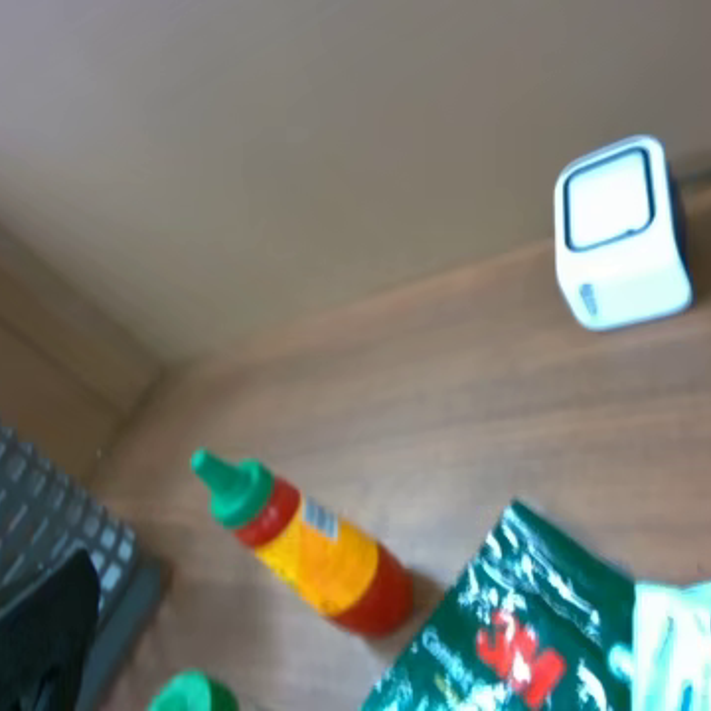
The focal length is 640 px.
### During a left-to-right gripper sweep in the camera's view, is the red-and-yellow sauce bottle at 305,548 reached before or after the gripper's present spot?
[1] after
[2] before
2

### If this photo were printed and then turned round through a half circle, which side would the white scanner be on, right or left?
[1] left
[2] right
1

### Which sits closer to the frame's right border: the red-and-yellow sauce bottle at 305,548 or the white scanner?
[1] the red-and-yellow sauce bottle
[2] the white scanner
2

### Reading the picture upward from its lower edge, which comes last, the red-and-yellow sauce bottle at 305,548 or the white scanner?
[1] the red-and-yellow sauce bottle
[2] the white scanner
2

